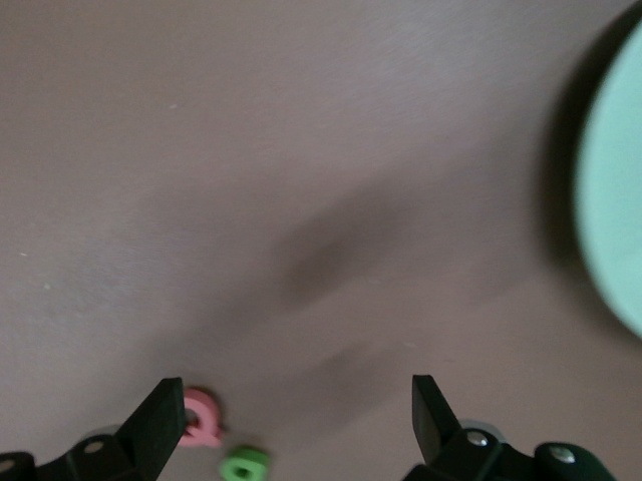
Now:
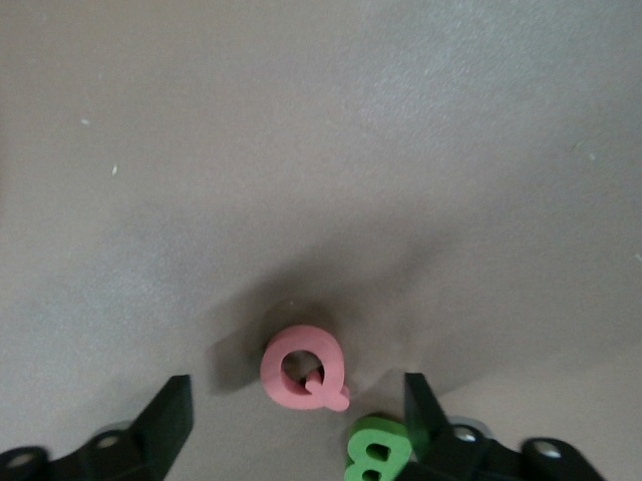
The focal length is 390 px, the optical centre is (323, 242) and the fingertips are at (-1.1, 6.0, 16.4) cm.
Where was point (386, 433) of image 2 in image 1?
[248, 461]
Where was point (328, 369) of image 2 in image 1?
[203, 420]
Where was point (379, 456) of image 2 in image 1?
[243, 476]
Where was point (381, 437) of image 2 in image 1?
[244, 464]
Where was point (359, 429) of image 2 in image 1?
[229, 458]
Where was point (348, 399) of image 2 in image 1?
[219, 439]
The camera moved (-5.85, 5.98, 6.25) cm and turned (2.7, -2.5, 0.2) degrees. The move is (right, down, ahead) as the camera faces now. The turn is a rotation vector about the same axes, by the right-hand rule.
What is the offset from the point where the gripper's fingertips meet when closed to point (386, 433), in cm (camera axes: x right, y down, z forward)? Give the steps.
Same point in image 1: (248, 461)
Lens distortion: small
Without the rotation = (248, 461) rotated by (-2.7, 2.5, -0.2) degrees = (264, 484)
Parallax in x = 264 - 386 = -122 px
Pixels from centre = 264 - 323 = -59 px
Depth = (focal length · move right - pixels from centre · move ahead) / parallax = (390 · (-5.85) - (-59) · 6.25) / (-122) = (-2281.5 - (-368.75)) / (-122) = -1912.75 / (-122) = 15.7 cm
Right of the camera = (x - centre x) · depth / focal length = (386 - 323) · 15.7 / 390 = 2.5 cm
Down from the camera = (y - centre y) · depth / focal length = (433 - 242) · 15.7 / 390 = 7.7 cm
From the fingertips = (right, down, depth) - fingertips = (2.5, 7.7, 15.7) - (-1.1, 6.0, 16.4) = (3.6, 1.7, -0.7) cm
If I closed now, would that point be between the fingertips? maybe
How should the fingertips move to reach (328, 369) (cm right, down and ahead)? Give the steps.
Same point in image 1: (203, 420)
Lens distortion: small
Without the rotation = (203, 420) rotated by (-2.7, 2.5, -0.2) degrees = (220, 441)
Parallax in x = 220 - 328 = -108 px
Pixels from centre = 220 - 323 = -103 px
Depth = (focal length · move right - pixels from centre · move ahead) / parallax = (390 · (-5.85) - (-103) · 6.25) / (-108) = (-2281.5 - (-643.75)) / (-108) = -1637.75 / (-108) = 15.2 cm
Right of the camera = (x - centre x) · depth / focal length = (328 - 323) · 15.2 / 390 = 0.2 cm
Down from the camera = (y - centre y) · depth / focal length = (369 - 242) · 15.2 / 390 = 4.9 cm
From the fingertips = (right, down, depth) - fingertips = (0.2, 4.9, 15.2) - (-1.1, 6.0, 16.4) = (1.3, -1.1, -1.2) cm
If I closed now, would that point be between the fingertips? maybe
